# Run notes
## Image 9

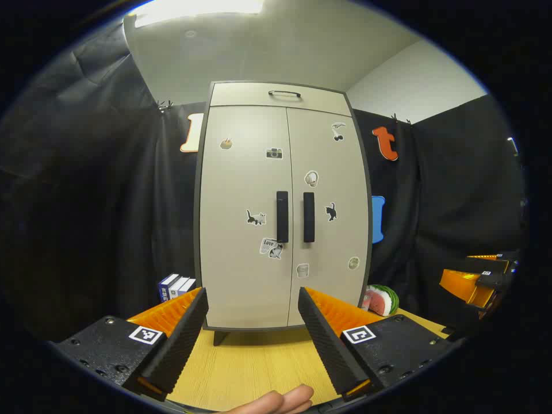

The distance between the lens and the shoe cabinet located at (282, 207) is 459 millimeters.
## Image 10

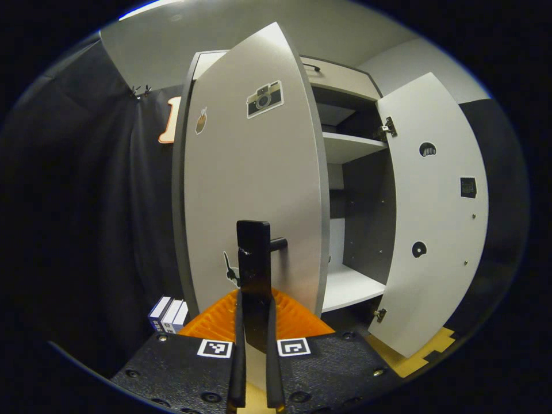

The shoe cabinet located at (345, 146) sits 444 millimeters from the camera.
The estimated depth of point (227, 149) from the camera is 200 millimeters.
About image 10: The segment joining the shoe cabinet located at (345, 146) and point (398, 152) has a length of 145 millimeters.
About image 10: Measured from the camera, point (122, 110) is 499 millimeters away.
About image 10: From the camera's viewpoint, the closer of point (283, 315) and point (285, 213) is point (283, 315).
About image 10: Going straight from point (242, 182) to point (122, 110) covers 854 millimeters.
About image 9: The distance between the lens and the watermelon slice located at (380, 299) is 634 millimeters.
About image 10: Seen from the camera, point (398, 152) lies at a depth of 358 millimeters.
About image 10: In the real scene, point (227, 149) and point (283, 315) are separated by 195 millimeters, point to point.
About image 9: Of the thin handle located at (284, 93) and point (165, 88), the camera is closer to the thin handle located at (284, 93).
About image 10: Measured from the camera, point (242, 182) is 182 millimeters away.
